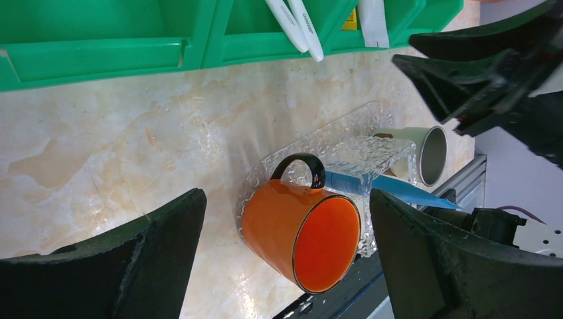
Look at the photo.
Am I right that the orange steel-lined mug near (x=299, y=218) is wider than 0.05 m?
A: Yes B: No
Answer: A
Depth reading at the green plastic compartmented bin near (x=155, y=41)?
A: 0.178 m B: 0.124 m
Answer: A
